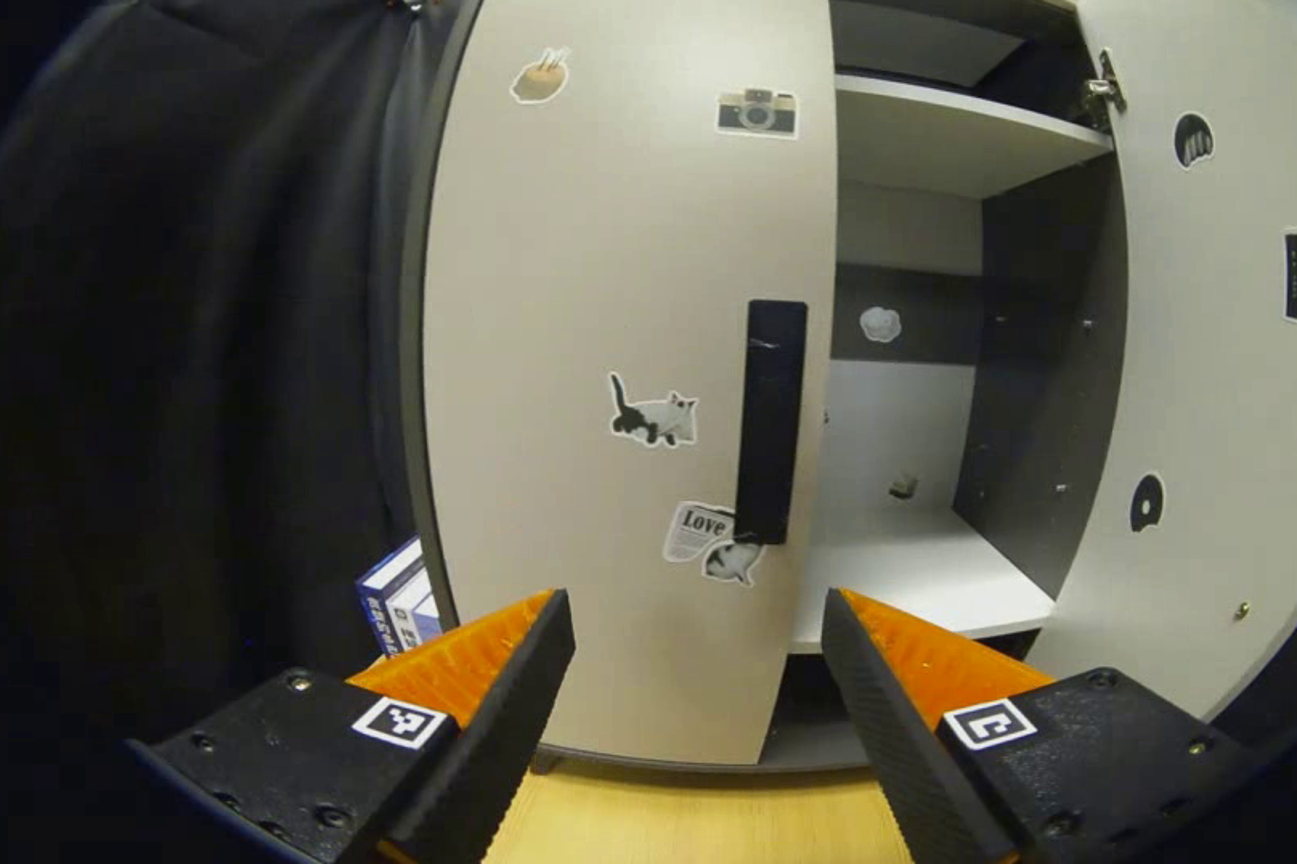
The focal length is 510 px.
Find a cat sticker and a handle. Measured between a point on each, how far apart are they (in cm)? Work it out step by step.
Cat sticker: pixel (655, 424), depth ≈ 29.6 cm
Handle: pixel (776, 320), depth ≈ 24.6 cm
Gap across the image ≈ 8.9 cm
Depth gap = 29.6 − 24.6 = 5.0 cm
Distance = √(gap across the image² + depth gap²) = √(8.9² + 5.0²) = 10.2 cm
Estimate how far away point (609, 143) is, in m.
0.274
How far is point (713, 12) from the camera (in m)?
0.258
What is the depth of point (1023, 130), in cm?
30.3
